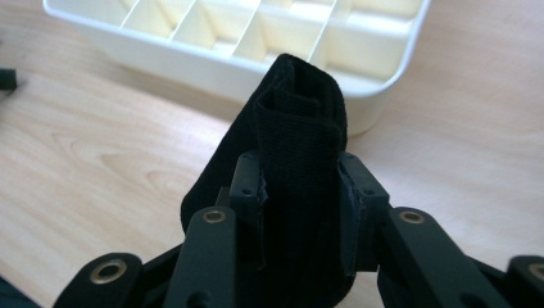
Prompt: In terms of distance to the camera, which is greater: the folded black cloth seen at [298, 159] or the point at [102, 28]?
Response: The point at [102, 28]

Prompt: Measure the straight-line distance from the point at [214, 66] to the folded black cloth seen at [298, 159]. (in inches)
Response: 4.9 inches

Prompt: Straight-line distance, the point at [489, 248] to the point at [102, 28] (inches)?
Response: 12.1 inches

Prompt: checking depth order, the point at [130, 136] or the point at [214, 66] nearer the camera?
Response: The point at [214, 66]

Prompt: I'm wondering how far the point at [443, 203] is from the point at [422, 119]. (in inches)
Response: 2.5 inches

